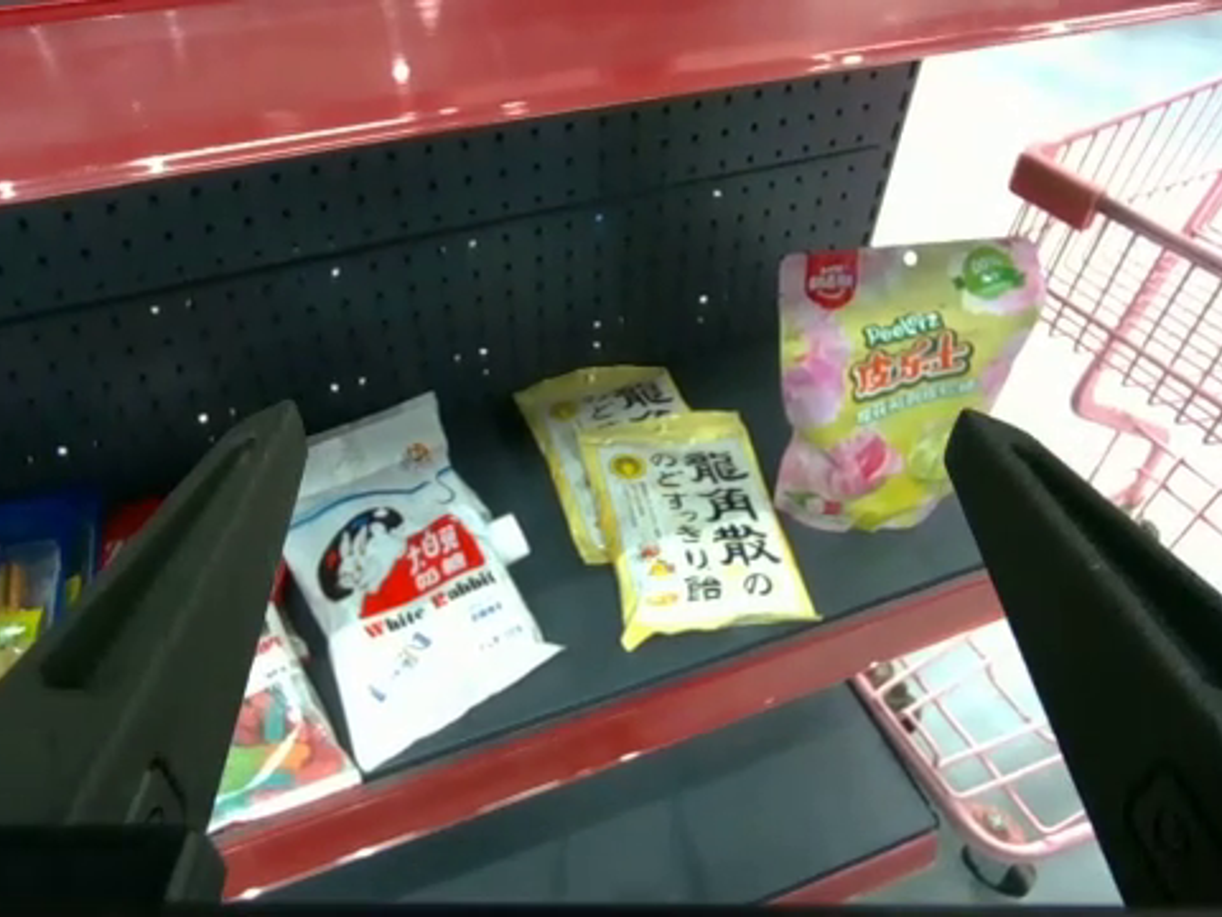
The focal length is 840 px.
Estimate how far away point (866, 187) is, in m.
0.701
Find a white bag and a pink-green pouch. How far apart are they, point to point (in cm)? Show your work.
White bag: at (403, 599), depth ≈ 52.6 cm
Pink-green pouch: at (905, 383), depth ≈ 54.6 cm
Offset across the image ≈ 35.3 cm
Depth offset = 54.6 - 52.6 = 2.0 cm
Total distance = √(offset across the image² + depth offset²) = √(35.3² + 2.0²) = 35.4 cm
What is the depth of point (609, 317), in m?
0.692
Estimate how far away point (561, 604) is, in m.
0.564
